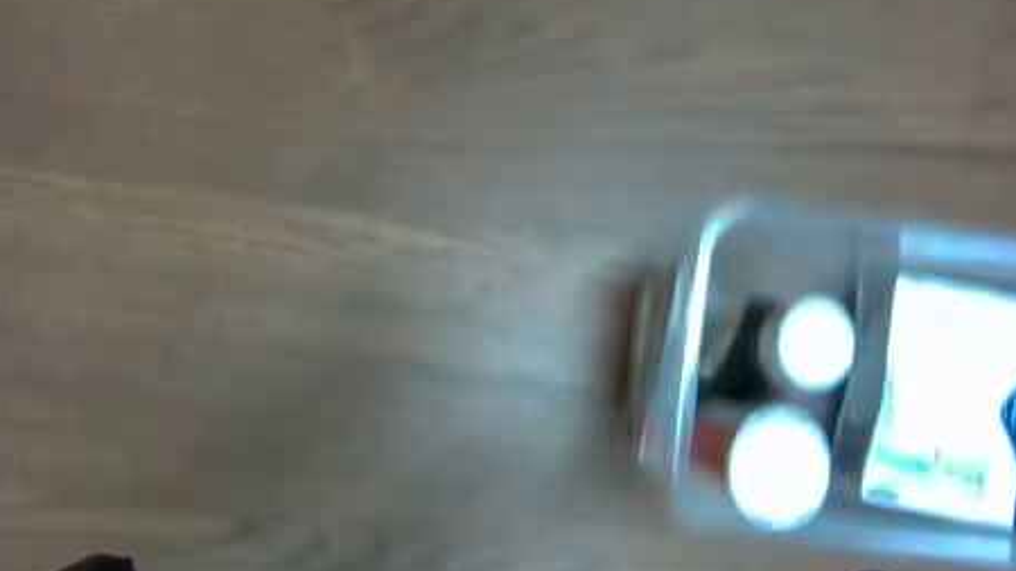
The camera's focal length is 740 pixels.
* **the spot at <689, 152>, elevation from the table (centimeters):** 0.0
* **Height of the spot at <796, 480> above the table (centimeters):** 14.1
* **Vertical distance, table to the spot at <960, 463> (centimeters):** 4.5
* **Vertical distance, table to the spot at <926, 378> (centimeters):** 4.6
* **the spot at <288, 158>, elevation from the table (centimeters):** 0.0
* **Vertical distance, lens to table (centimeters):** 37.8
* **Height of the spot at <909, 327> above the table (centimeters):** 4.6
